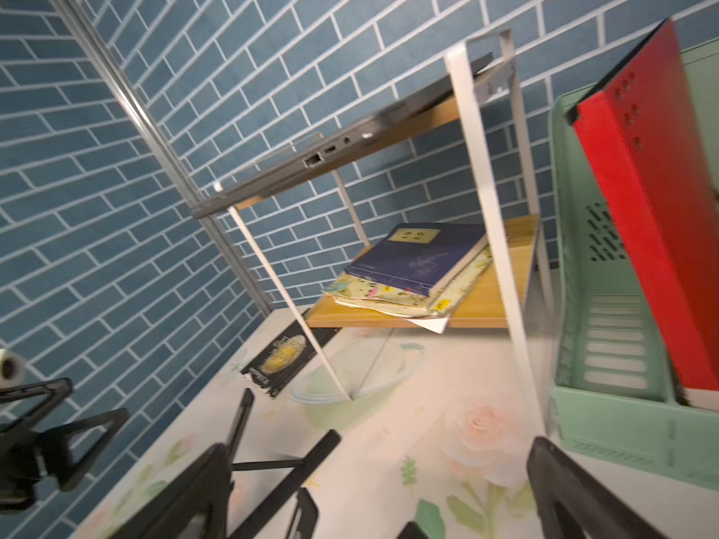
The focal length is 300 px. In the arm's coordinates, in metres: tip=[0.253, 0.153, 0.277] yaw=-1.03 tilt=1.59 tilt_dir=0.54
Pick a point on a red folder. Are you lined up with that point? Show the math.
Red folder: at (632, 118)
Going straight down, the gripper lands: below the picture
Offset right in the picture: about 0.184 m
Offset up in the picture: about 0.149 m
Picture right, in the arm's axes = (cos(yaw), sin(yaw)) = (cos(-1.03), sin(-1.03)) = (0.515, -0.857)
Picture up, in the arm's axes = (-sin(yaw), cos(yaw)) = (0.857, 0.515)
Move = offset right * picture right + offset up * picture up = 0.184 * (0.515, -0.857) + 0.149 * (0.857, 0.515) = (0.222, -0.081) m
New position = tip + move = (0.253, 0.153) + (0.222, -0.081) = (0.475, 0.072) m
Distance to move = sqrt(0.222^2 + (-0.081)^2) = 0.236 m
Lined up (within 0.02 m)? 0.236 >= 0.02, so no
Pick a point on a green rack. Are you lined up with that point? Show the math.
Green rack: at (623, 421)
Going straight down, the gripper lands: below the picture
Offset right in the picture: about 0.147 m
Offset up in the picture: about 0.125 m
Picture right, in the arm's axes = (cos(yaw), sin(yaw)) = (cos(-1.03), sin(-1.03)) = (0.515, -0.857)
Picture up, in the arm's axes = (-sin(yaw), cos(yaw)) = (0.857, 0.515)
Move = offset right * picture right + offset up * picture up = 0.147 * (0.515, -0.857) + 0.125 * (0.857, 0.515) = (0.183, -0.062) m
New position = tip + move = (0.253, 0.153) + (0.183, -0.062) = (0.436, 0.091) m
Distance to move = sqrt(0.183^2 + (-0.062)^2) = 0.193 m
Lined up (within 0.02 m)? 0.193 >= 0.02, so no
